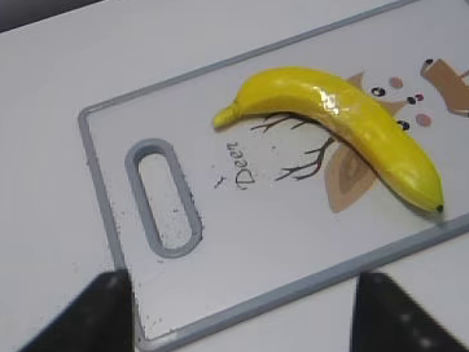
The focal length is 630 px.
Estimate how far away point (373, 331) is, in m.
0.104
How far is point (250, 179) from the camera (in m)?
0.481
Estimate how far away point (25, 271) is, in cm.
46.9
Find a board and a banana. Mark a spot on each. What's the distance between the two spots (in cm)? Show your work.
Board: at (240, 220), depth ≈ 46.1 cm
Banana: at (308, 92), depth ≈ 48.3 cm
Gap in the image plane ≈ 10.9 cm
Depth gap = 48.3 − 46.1 = 2.2 cm
Total distance = √(gap in the image plane² + depth gap²) = √(10.9² + 2.2²) = 11.1 cm
